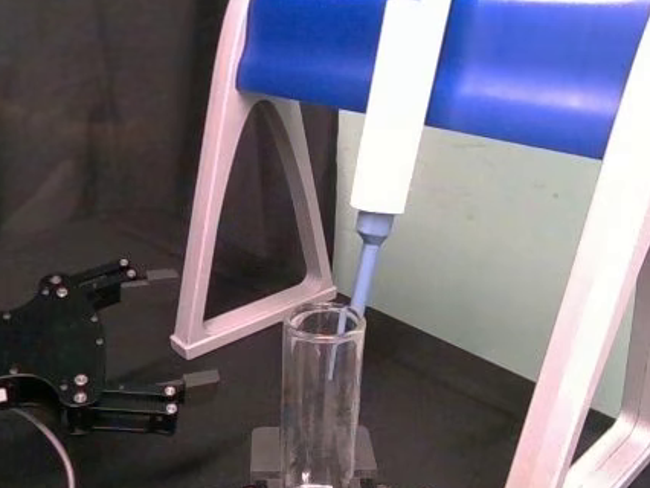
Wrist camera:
(1) which one is more distant the surface at (177, 441) or the surface at (542, 357)
Solution: surface at (542, 357)
(2) Which one is more in the foreground, the surface at (569, 203) or the surface at (116, 378)?
Solution: surface at (116, 378)
(3) Distance of the surface at (112, 202) from camera < 200 centimeters? (yes/no)
Solution: Yes.
(4) Which is nearer to us in this shot, the surface at (446, 240) or the surface at (226, 52)?
Solution: surface at (226, 52)
(5) Next, the distance between the surface at (112, 202) and the surface at (446, 240). Give it in cm. Leave out the unit.
Solution: 45.6
(6) how far is it the surface at (569, 203) to the surface at (226, 52)
Give it in cm. Leave out the unit.
Solution: 46.8
